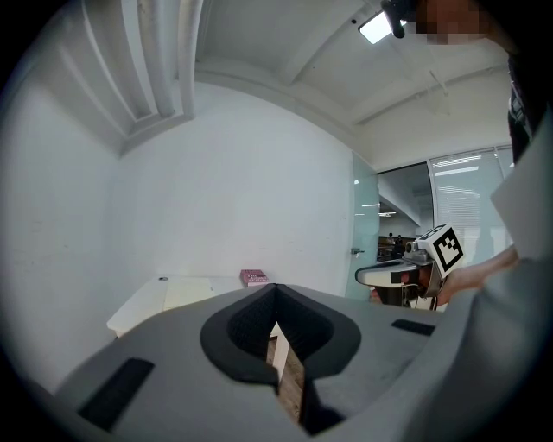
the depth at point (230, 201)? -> Its depth is about 99.0 cm.
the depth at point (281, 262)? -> Its depth is about 118.5 cm.
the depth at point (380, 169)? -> Its depth is about 210.7 cm.
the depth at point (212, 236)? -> Its depth is about 93.0 cm.
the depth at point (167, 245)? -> Its depth is about 77.8 cm.
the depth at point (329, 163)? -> Its depth is about 149.6 cm.
